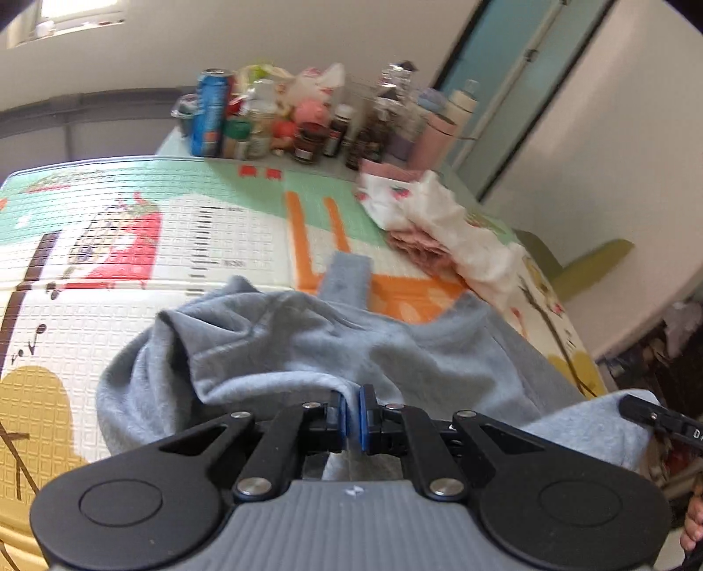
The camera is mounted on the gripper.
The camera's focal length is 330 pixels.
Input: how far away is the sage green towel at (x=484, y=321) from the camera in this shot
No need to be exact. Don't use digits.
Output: not in view
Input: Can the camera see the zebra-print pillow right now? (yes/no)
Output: no
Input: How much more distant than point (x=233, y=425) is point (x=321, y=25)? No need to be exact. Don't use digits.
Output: eighty centimetres
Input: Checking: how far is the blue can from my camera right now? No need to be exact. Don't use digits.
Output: forty-five centimetres
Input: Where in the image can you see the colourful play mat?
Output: (x=132, y=246)
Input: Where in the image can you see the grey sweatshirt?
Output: (x=281, y=347)
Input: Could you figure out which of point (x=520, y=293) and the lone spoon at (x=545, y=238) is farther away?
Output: lone spoon not visible
